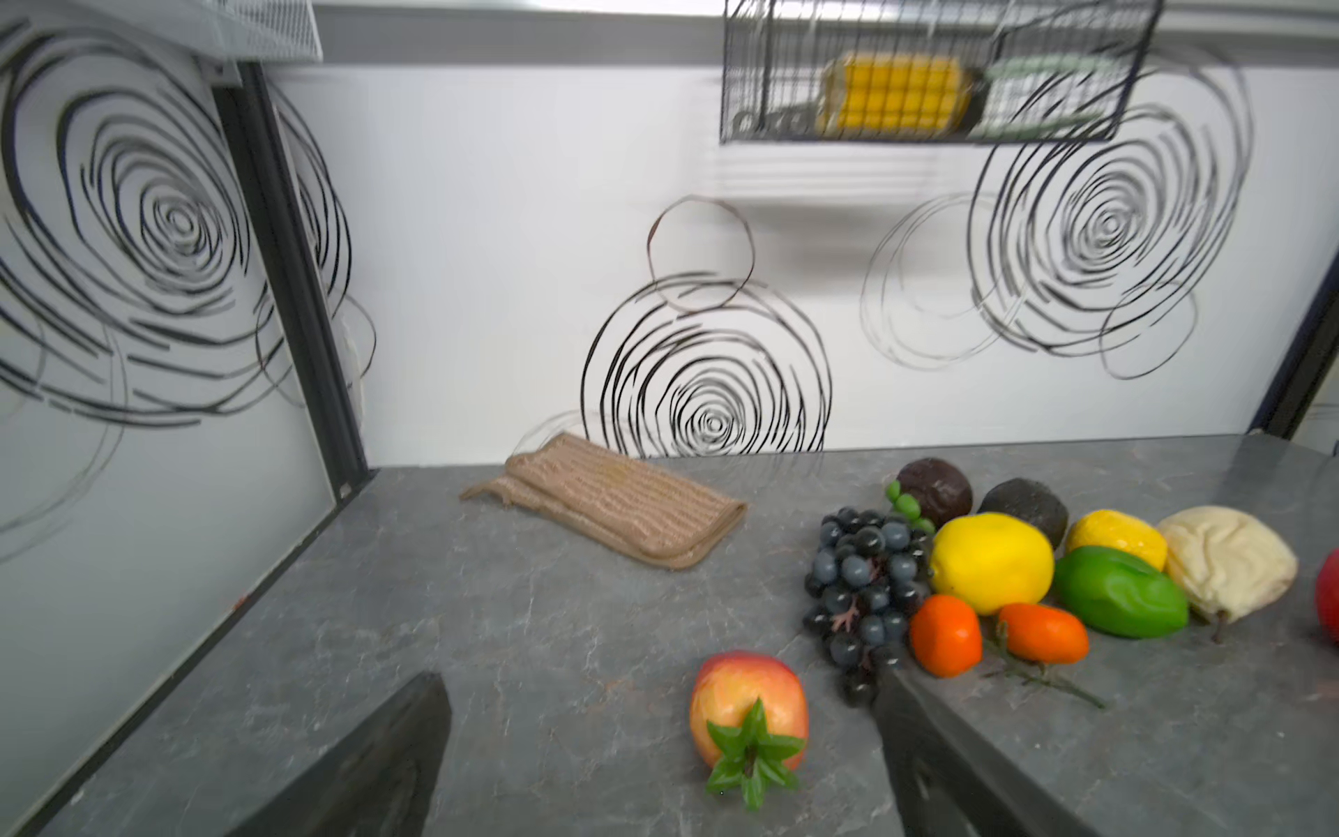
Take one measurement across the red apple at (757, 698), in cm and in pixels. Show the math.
True size ≈ 5.6 cm
Edges: (689, 718), (801, 686)
Size in the image = √((801 - 689)² + (718 - 686)²) = 116 px
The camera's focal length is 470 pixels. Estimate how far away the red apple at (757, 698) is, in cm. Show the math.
Distance from the camera = focal length · true size / size in the image = 470 · 5.6 / 116 = 22.7 cm
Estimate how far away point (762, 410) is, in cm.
59.8
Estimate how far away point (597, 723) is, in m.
0.261
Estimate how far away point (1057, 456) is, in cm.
55.4
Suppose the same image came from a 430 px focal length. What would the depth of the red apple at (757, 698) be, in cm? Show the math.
Distance from the camera = focal length · true size / size in the image = 430 · 5.6 / 116 = 20.8 cm
